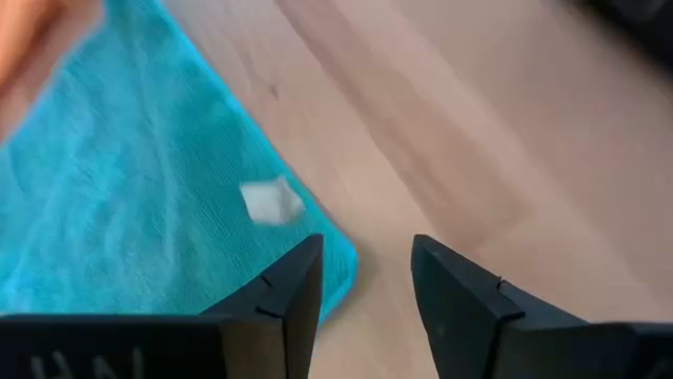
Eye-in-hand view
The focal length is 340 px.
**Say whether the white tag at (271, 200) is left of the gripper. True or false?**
True

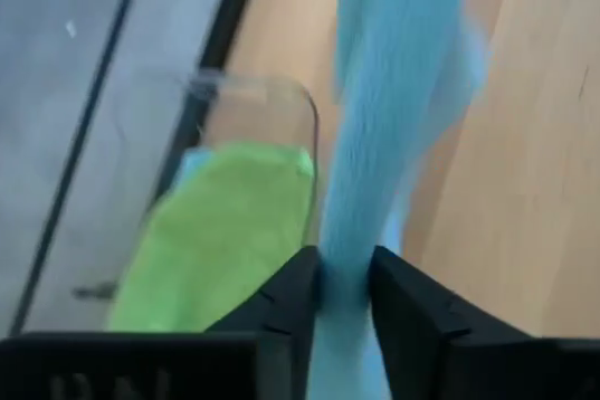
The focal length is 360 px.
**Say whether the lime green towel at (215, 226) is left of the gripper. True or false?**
True

